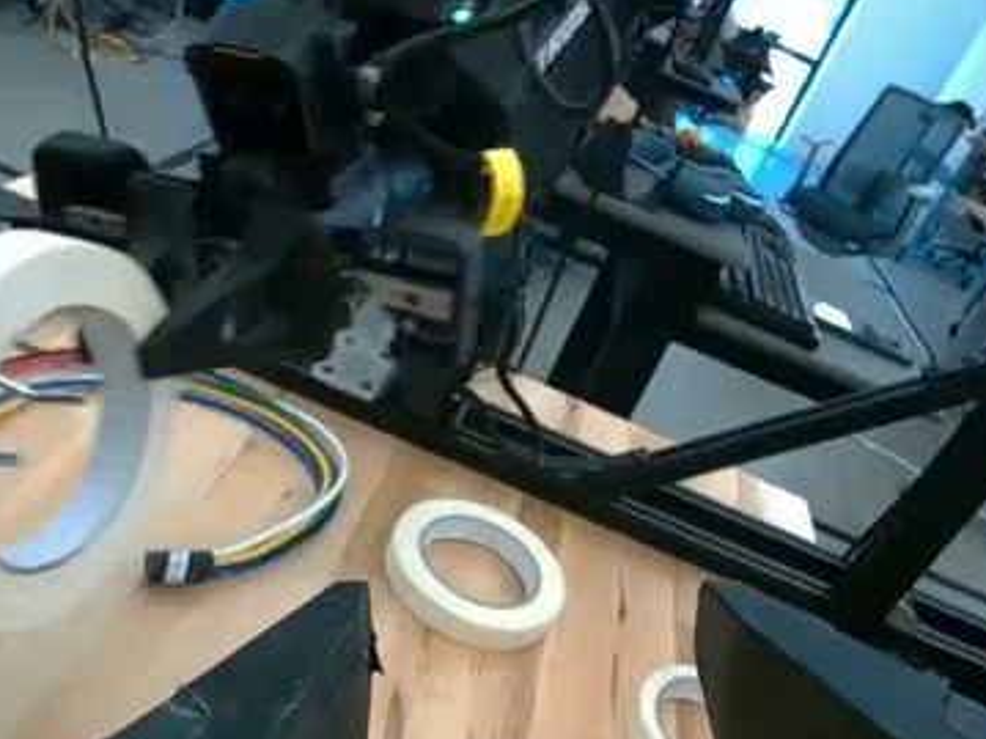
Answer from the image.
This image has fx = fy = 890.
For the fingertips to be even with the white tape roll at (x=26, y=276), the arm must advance 14.3 cm.
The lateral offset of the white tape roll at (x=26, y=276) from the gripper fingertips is 12.7 cm left.
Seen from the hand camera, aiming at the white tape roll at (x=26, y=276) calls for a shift up.
